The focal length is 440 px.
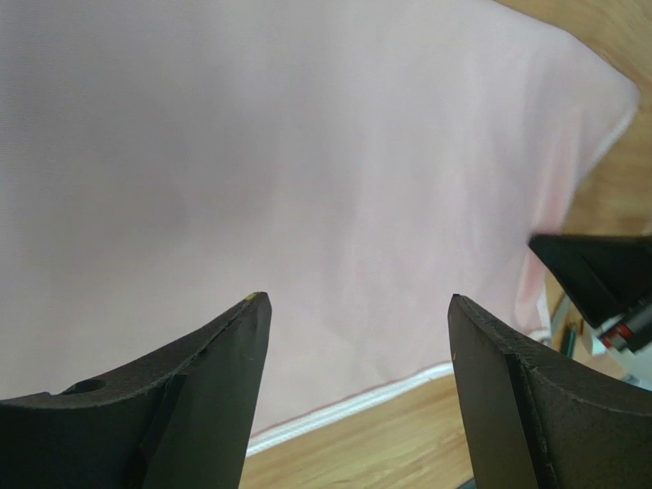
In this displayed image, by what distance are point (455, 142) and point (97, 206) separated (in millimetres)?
185

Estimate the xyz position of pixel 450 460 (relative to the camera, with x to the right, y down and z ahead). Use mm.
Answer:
(111, 191, 380)

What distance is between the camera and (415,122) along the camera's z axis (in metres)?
0.227

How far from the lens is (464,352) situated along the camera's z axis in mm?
120

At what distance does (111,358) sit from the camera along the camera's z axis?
0.584ft

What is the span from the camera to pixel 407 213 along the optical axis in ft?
0.808

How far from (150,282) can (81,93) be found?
0.071 metres

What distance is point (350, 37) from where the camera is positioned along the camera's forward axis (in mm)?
190

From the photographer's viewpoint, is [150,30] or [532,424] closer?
[532,424]

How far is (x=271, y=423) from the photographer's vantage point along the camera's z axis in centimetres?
24.0

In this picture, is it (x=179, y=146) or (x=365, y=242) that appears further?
(x=365, y=242)

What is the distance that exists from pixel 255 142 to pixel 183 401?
12.5cm

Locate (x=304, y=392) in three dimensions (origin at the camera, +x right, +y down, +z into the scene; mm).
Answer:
(-11, 83, 246)

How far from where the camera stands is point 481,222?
0.290 meters

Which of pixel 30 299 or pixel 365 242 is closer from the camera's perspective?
pixel 30 299

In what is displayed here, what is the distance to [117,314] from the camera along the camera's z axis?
0.570 feet

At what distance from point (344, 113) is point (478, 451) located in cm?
14.9

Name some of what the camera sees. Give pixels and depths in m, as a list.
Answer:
- pink cloth [226, 153]: 0.177 m
